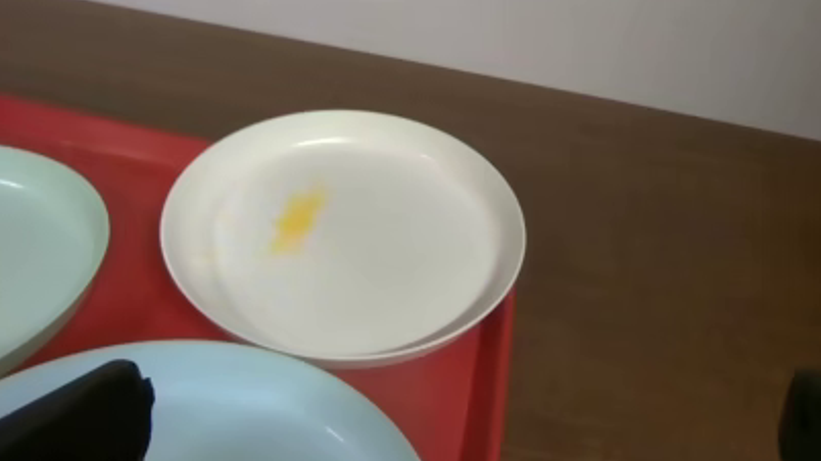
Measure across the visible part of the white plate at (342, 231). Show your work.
Real span: about 18.4 cm
Opposite edges: (174, 184), (511, 286)
Apparent span = sqrt((511 - 174)^2 + (286 - 184)^2) = 352 px
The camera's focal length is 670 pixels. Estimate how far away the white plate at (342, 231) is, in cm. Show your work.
Distance = focal length * real span / apparent span = 670 * 18.4 / 352 = 35.0 cm
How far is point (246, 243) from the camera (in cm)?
34.6
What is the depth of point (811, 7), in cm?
56.8
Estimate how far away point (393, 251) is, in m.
0.360
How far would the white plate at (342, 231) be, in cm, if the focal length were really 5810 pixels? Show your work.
Distance = focal length * real span / apparent span = 5810 * 18.4 / 352 = 303.7 cm
